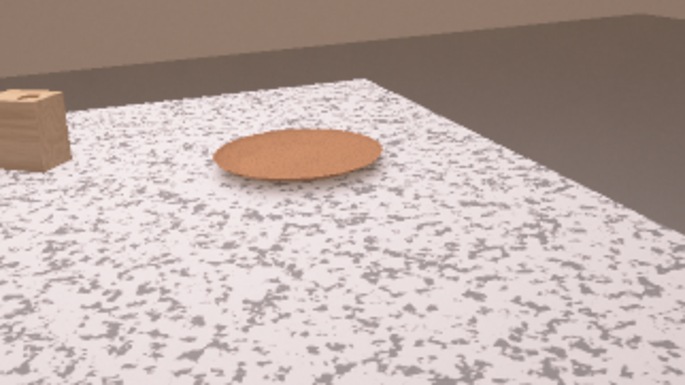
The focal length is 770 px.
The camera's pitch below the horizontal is 20 degrees.
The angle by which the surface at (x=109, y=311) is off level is 0 degrees.
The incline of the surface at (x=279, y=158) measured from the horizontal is 1 degree.
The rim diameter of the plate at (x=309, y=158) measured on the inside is 0.165 metres.
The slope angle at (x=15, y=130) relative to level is 90 degrees.
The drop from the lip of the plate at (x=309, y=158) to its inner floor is 0.012 metres.
